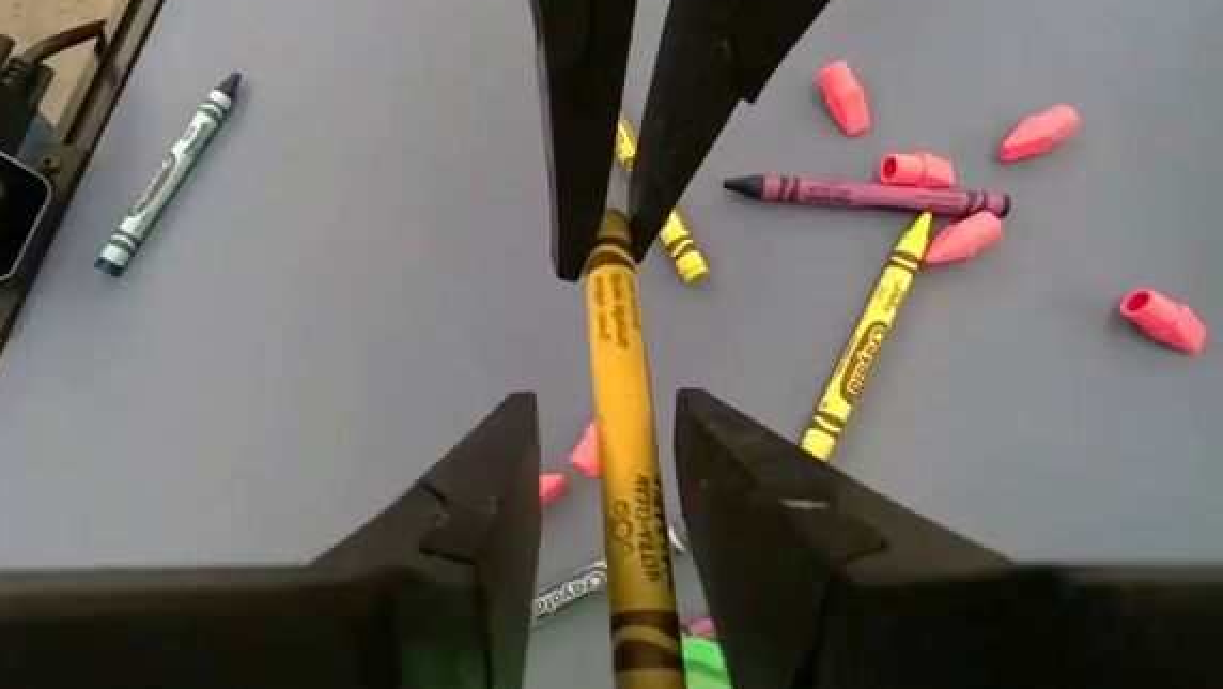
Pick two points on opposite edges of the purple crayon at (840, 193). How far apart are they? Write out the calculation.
Real size ≈ 9.3 cm
Opposite edges: (723, 184), (1009, 206)
Apparent size = sqrt((1009 - 723)^2 + (206 - 184)^2) = 287 px
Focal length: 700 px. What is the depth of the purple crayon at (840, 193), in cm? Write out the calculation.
Distance = focal length * real size / apparent size = 700 * 9.3 / 287 = 22.7 cm
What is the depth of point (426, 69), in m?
0.272
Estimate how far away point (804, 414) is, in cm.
22.2
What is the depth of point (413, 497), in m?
0.071
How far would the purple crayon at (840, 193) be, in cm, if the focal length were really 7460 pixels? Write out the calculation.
Distance = focal length * real size / apparent size = 7460 * 9.3 / 287 = 241.7 cm
